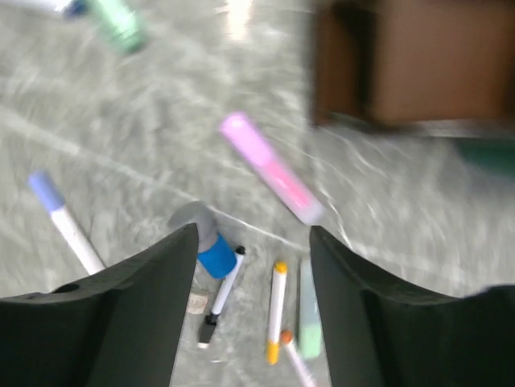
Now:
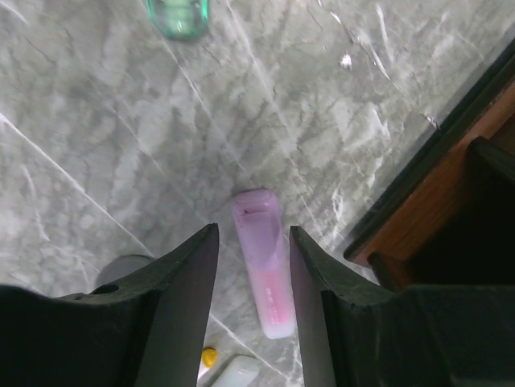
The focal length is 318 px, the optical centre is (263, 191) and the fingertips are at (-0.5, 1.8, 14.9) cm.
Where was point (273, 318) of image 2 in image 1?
[299, 202]
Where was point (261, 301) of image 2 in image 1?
[284, 197]
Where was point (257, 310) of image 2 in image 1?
[289, 207]
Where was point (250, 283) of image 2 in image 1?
[270, 188]
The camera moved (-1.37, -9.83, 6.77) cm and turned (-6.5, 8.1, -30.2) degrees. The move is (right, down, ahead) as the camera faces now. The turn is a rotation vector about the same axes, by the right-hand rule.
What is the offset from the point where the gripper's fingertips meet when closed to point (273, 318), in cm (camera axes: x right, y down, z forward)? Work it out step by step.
Same point in image 1: (299, 202)
Lens distortion: small
Without the rotation = (299, 202) rotated by (6.5, -8.1, 30.2) degrees = (255, 172)
Parallax in y = 172 - 318 = -146 px
Pixels from centre = 172 - 191 = -19 px
Depth = (focal length · move down - pixels from centre · move ahead) / parallax = (318 · (-9.83) - (-19) · 6.77) / (-146) = (-3125.94 - (-128.63)) / (-146) = -2997.31 / (-146) = 20.5 cm
Right of the camera = (x - centre x) · depth / focal length = (273 - 263) · 20.5 / 318 = 0.6 cm
Down from the camera = (y - centre y) · depth / focal length = (318 - 191) · 20.5 / 318 = 8.2 cm
Offset = (right, down, depth) - fingertips = (0.6, 8.2, 20.5) - (-0.5, 1.8, 14.9) = (1.1, 6.4, 5.6) cm
Between the fingers? no
